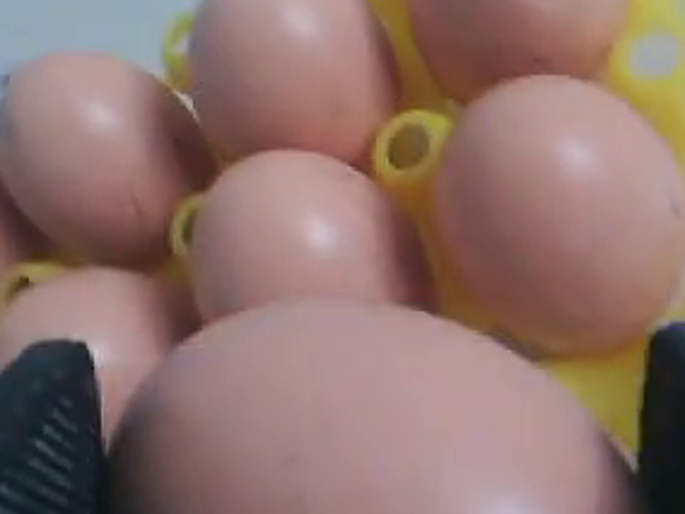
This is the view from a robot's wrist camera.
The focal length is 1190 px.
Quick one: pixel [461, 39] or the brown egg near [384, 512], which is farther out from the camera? That's pixel [461, 39].
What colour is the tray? The tray is yellow.
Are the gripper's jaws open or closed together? The gripper's jaws are apart, one on each side of the view.
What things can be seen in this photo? Several eggs, a plastic egg tray and the two dark fingers of a gripper can be seen.
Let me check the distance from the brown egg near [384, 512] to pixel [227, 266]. Roughly 11.1 centimetres in a straight line.
